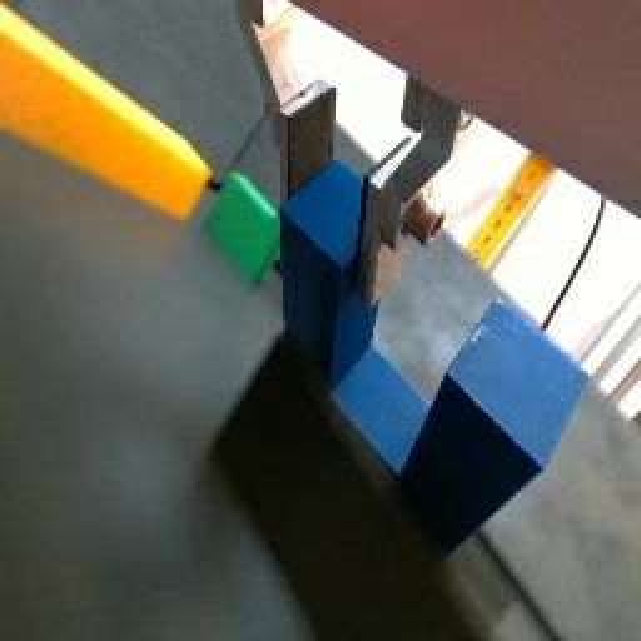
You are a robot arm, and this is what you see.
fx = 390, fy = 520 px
What's the distance from my viewpoint to the spot at pixel (x=206, y=517) in cm? Tell me briefly.
=> Maybe 13.5 cm.
What's the distance from my viewpoint to the spot at pixel (x=51, y=439) in cm? Tell me briefly.
=> Maybe 11.2 cm.
What's the distance from my viewpoint to the spot at pixel (x=527, y=567) in cm? Tell me briefly.
=> Maybe 31.1 cm.
